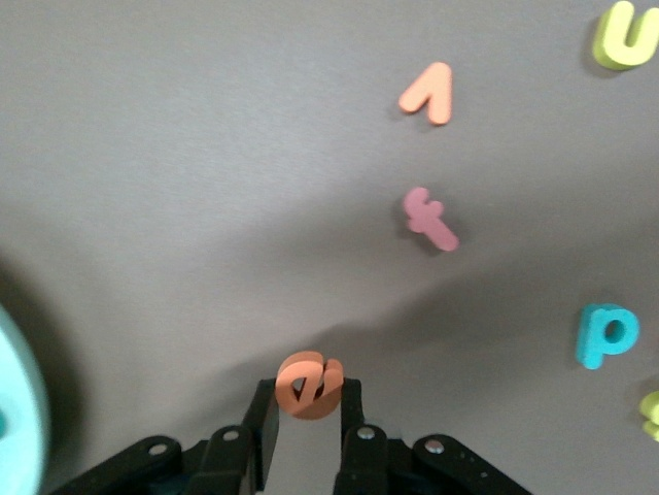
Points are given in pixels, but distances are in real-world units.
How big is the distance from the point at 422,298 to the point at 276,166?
0.308ft

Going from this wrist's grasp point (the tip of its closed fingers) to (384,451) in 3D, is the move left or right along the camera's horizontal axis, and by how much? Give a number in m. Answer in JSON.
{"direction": "right", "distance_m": 0.025}

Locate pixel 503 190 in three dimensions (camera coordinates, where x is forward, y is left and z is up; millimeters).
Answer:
(187, -80, 29)

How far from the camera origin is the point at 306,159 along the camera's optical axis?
184 mm

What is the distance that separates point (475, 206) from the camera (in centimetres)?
18.8

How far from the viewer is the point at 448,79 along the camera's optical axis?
6.76 inches

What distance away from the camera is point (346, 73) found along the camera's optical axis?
7.01 inches

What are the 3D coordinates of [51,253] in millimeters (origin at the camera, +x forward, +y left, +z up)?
(188, 133, -1)

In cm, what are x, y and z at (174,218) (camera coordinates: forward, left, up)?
(18.7, 7.4, 1.6)

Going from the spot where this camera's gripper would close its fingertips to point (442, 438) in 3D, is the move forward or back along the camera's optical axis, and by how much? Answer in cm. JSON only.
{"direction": "back", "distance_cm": 5.4}

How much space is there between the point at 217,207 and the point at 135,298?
0.198 feet

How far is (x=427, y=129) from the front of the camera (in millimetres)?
182

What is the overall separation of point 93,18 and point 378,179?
0.472 feet

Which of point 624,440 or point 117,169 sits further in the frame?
point 624,440

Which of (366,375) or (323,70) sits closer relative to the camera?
(323,70)

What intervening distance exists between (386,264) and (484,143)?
0.235 ft

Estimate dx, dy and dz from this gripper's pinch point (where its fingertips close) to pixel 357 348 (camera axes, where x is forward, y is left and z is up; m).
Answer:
(0.034, -0.023, 0.015)

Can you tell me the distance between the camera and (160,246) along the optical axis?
7.43 inches

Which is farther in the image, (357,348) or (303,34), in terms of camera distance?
(357,348)

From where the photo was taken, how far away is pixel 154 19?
6.82 inches

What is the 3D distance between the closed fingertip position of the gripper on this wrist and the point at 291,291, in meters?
0.053

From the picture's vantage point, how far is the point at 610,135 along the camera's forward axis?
0.603 feet

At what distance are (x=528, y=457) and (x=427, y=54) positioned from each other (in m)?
0.209

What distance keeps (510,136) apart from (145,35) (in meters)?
0.170

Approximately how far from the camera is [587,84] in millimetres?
180
